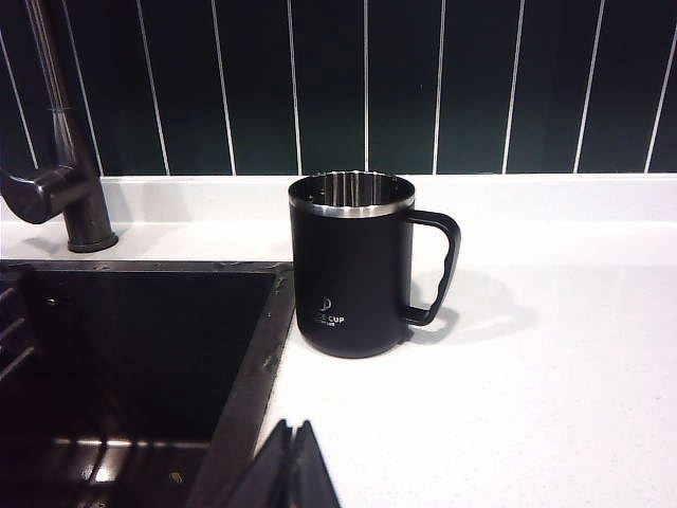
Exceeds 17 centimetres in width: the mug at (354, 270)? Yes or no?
No

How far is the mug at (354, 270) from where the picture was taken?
11.7 inches

